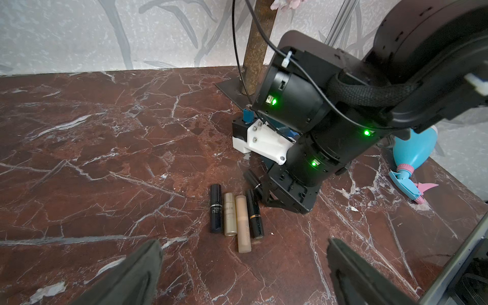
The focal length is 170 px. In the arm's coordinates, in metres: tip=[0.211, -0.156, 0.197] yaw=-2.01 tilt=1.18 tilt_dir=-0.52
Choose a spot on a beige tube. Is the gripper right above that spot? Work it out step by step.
Beige tube: at (241, 206)
Spot straight below the gripper: (215, 283)
Offset right in the image ≈ 0.033 m
Offset up in the image ≈ 0.102 m
Image right, in the arm's axes = (cos(yaw), sin(yaw)) = (cos(-2.01), sin(-2.01)) = (-0.425, -0.905)
Image up, in the arm's axes = (-sin(yaw), cos(yaw)) = (0.905, -0.425)
Move = offset right × image right + offset up × image up = 0.033 × (-0.425, -0.905) + 0.102 × (0.905, -0.425) = (0.078, -0.073) m
Target = tip + move = (0.211, -0.156) + (0.078, -0.073) = (0.289, -0.229) m
Length of the move = √(0.078² + (-0.073)²) = 0.107 m
Lined up (within 0.02 m)? 0.107 ≥ 0.02, so no
